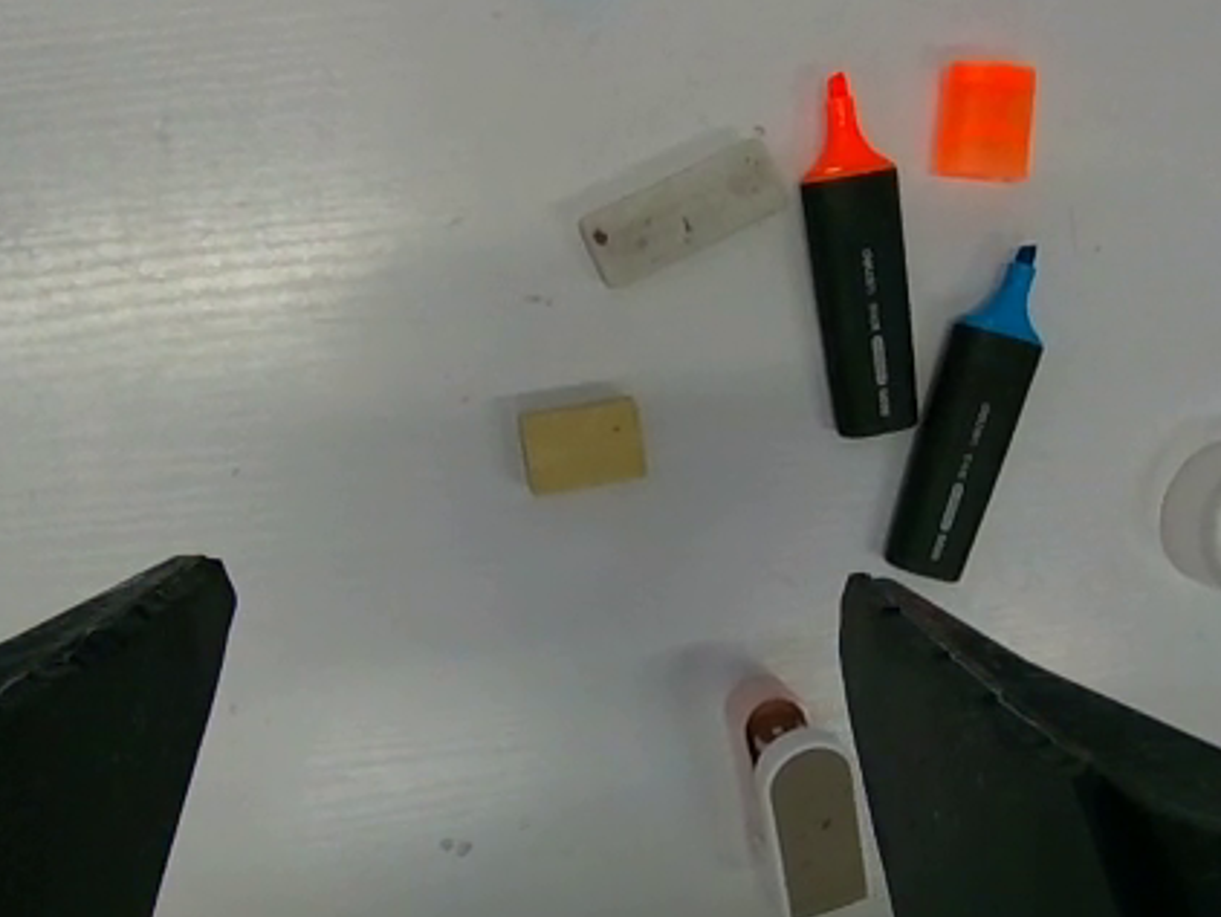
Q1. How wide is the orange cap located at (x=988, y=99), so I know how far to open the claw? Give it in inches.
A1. I'd put it at 1.0 in.

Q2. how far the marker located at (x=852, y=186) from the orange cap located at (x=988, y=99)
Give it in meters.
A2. About 0.048 m, straight-line.

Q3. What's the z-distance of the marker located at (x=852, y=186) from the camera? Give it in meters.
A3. 0.306 m.

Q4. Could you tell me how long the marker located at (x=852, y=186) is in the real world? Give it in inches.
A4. Somewhere around 3.9 in.

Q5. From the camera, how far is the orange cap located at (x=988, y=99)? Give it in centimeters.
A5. That's 31.4 cm.

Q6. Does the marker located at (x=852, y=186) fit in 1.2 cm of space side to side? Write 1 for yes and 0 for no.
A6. 0

